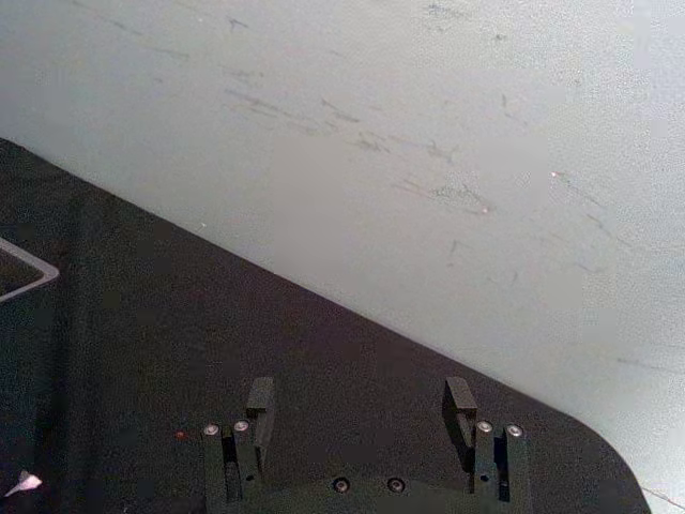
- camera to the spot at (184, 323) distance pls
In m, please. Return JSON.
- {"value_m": 0.35}
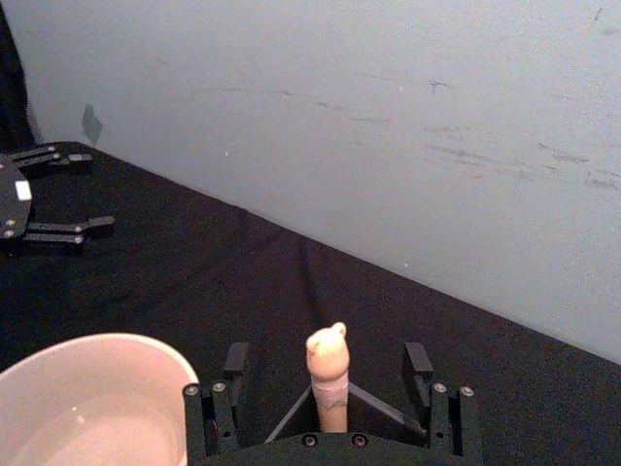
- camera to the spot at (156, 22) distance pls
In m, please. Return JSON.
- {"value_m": 0.52}
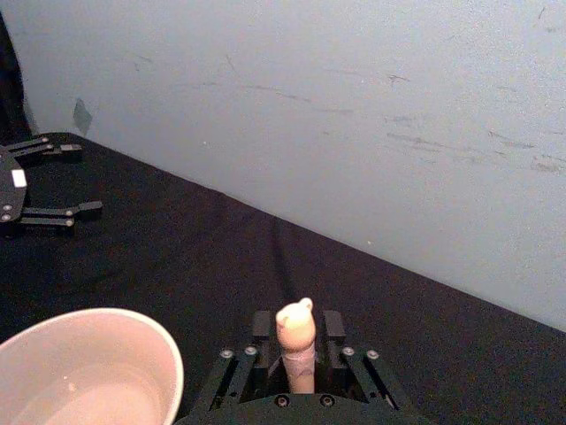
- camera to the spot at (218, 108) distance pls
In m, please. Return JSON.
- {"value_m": 0.51}
